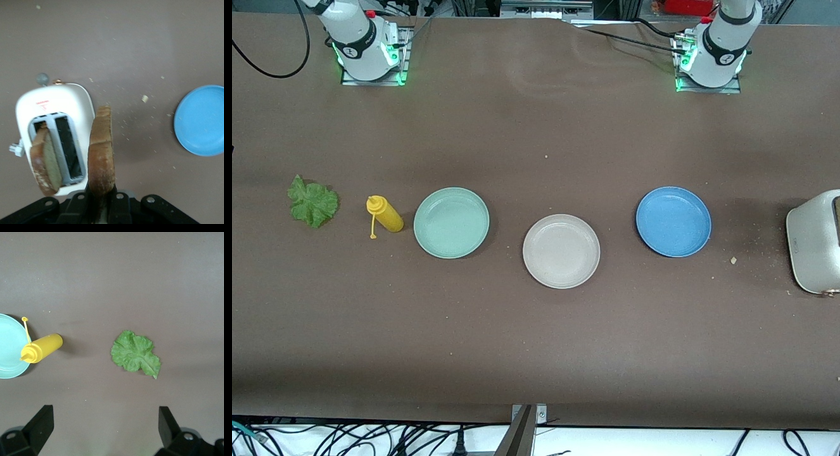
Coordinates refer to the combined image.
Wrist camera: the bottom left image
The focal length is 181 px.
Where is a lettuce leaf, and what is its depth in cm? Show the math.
Location: (135, 353)
Endpoints: (112, 345), (159, 361)
Span in pixels = √((159 − 112)² + (361 − 345)²) = 50 px
True span ≈ 14.6 cm
Depth = focal length × true span ÷ span in pixels = 181 × 14.6 ÷ 50 = 52.9 cm
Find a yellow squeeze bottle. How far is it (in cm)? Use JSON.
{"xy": [41, 347], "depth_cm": 41.2}
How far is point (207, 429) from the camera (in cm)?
58.0
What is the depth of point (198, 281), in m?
0.48
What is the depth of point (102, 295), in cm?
50.4
